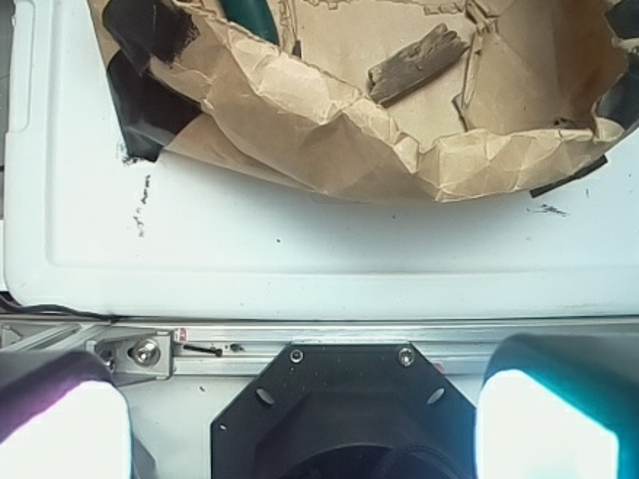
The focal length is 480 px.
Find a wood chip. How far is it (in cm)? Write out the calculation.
Pixel: (422, 60)
Edge pixels: (404, 48), (425, 81)
Size in the image = √((425 - 404)² + (81 - 48)²) = 39 px
True size ≈ 2.3 cm
Depth = focal length · true size / size in the image = 480 · 2.3 / 39 = 28.3 cm
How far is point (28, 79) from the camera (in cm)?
28.7
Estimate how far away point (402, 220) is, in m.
0.280
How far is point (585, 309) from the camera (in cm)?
27.5
